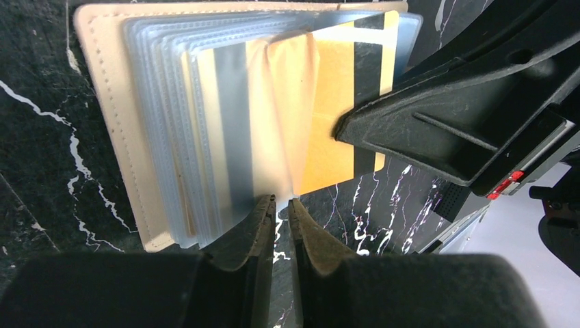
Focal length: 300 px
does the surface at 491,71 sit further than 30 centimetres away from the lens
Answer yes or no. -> no
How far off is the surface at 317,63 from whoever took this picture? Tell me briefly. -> The surface at 317,63 is at a depth of 11.8 centimetres.
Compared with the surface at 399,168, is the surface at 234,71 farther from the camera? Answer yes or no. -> no
